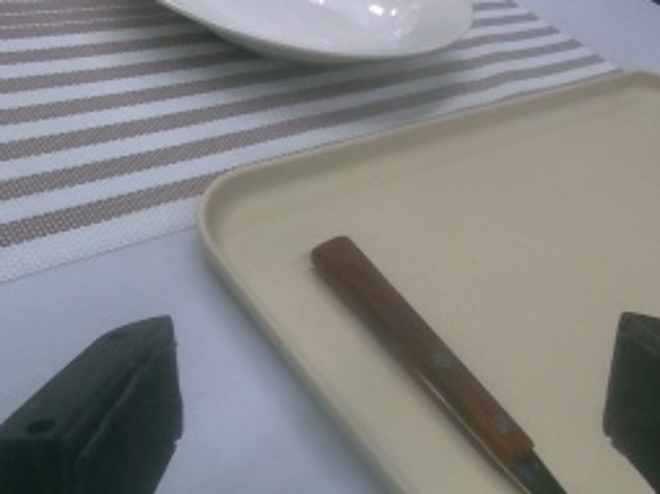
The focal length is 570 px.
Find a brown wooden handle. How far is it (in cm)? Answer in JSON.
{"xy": [352, 274], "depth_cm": 20.3}
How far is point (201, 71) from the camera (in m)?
0.285
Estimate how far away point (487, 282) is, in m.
0.229
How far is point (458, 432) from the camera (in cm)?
17.9
